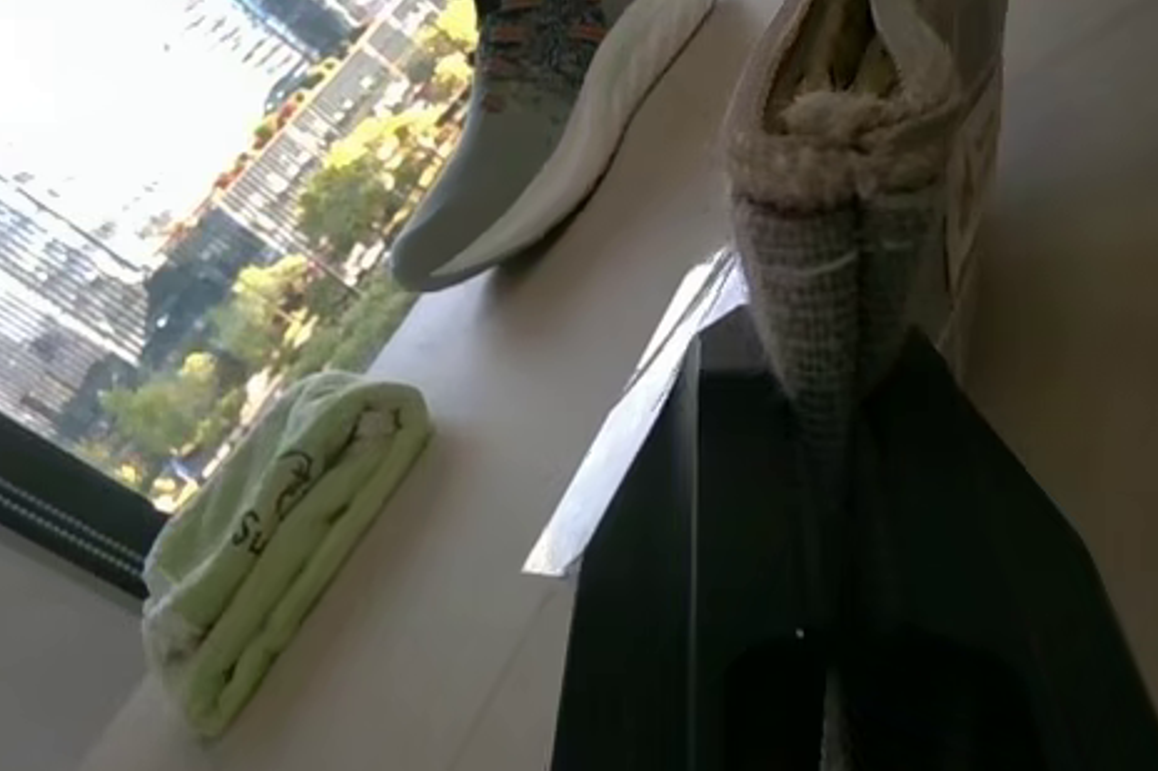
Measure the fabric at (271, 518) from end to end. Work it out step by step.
Actual size ≈ 13.7 cm
Endpoints: (159, 681), (366, 381)
Size in the image = √((366 − 159)² + (681 − 381)²) = 364 px
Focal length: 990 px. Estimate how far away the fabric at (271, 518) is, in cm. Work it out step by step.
Distance = focal length × actual size ÷ size in the image = 990 × 13.7 ÷ 364 = 37.3 cm
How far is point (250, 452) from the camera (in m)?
0.427
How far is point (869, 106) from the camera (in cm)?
6.6
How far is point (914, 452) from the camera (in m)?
0.067
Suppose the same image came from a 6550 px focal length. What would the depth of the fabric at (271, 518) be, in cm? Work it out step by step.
Distance = focal length × actual size ÷ size in the image = 6550 × 13.7 ÷ 364 = 246.5 cm
